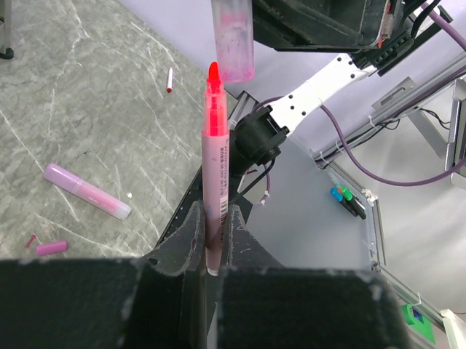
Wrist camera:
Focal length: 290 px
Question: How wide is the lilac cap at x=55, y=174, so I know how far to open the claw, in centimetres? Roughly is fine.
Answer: 2

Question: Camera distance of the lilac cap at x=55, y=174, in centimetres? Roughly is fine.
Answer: 36

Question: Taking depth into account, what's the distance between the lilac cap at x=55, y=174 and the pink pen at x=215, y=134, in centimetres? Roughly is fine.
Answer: 34

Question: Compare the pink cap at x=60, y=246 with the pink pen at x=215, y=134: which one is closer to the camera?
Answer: pink pen

